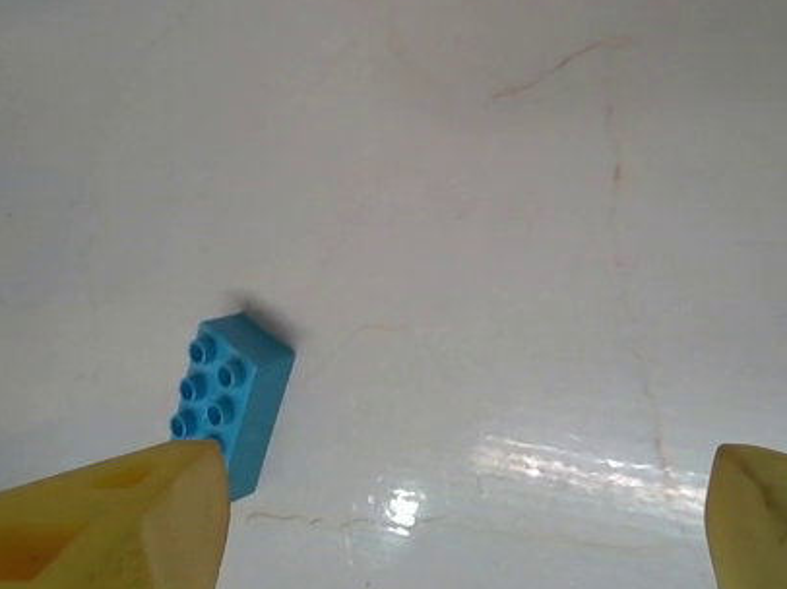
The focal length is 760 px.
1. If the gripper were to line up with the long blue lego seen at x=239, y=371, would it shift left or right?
left
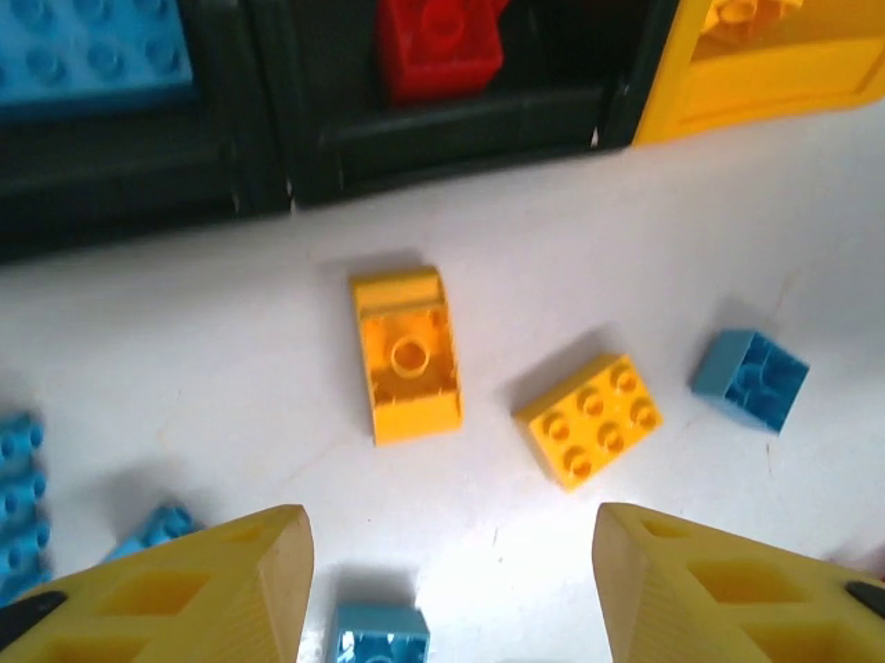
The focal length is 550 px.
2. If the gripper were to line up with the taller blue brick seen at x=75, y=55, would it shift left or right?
left
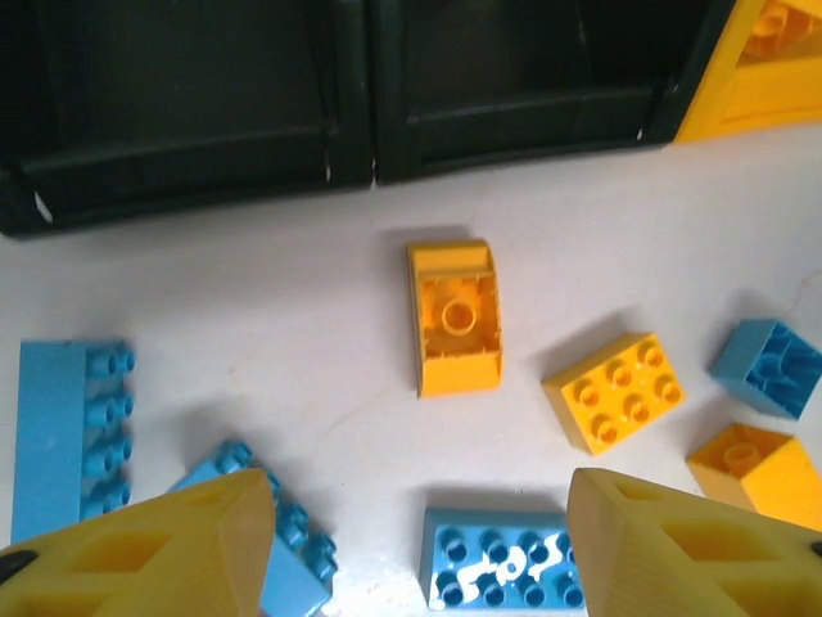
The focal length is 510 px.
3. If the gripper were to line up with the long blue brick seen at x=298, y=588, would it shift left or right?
left
